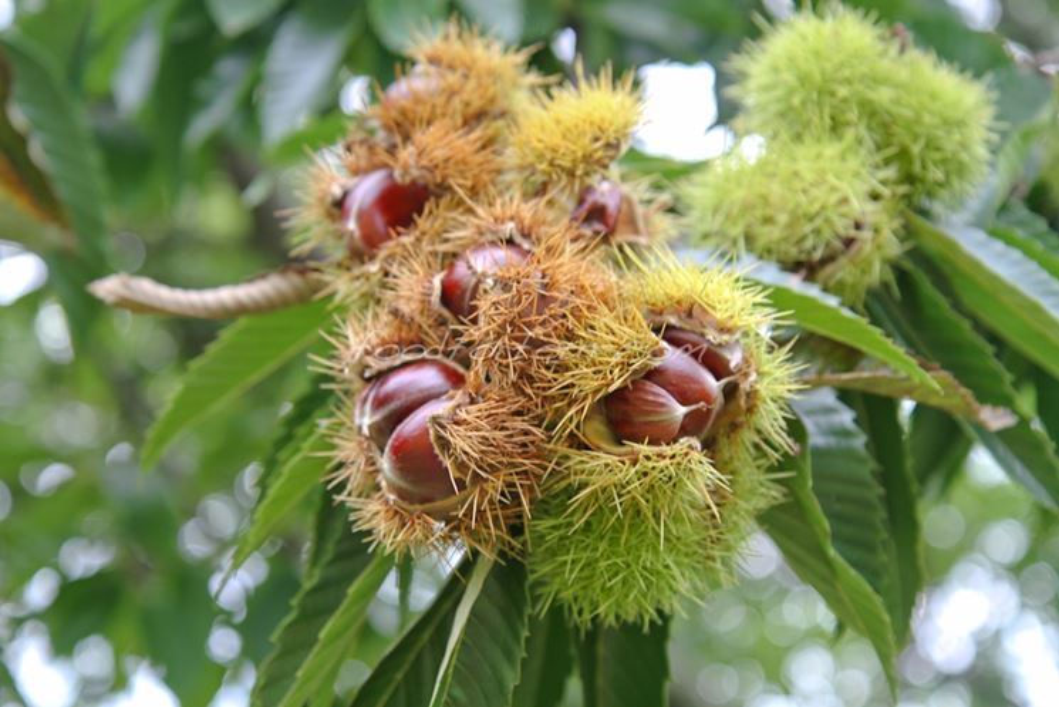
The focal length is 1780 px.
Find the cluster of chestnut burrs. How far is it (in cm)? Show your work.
Position in the image: (538, 337)
Opposite edges: (401, 77), (674, 602)
Span in the image = sqrt((674 - 401)^2 + (602 - 77)^2) = 592 px
Physical span: about 13.0 cm
Distance from the camera = focal length * physical span / span in the image = 1780 * 13.0 / 592 = 39.1 cm
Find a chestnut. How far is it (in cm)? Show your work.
Position in the image: (402, 396)
Opposite edges: (357, 424), (454, 366)
Span in the image = sqrt((454 - 357)^2 + (424 - 366)^2) = 113 px
Physical span: about 2.5 cm
Distance from the camera = focal length * physical span / span in the image = 1780 * 2.5 / 113 = 39.4 cm
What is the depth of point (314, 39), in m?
0.61
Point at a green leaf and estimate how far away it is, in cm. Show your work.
Position in the image: (823, 558)
Opposite edges: (792, 424), (894, 686)
Span in the image = sqrt((894 - 792)^2 + (686 - 424)^2) = 281 px
Physical span: about 6.7 cm
Distance from the camera = focal length * physical span / span in the image = 1780 * 6.7 / 281 = 42.4 cm
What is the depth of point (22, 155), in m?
0.60
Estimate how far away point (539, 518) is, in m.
0.39
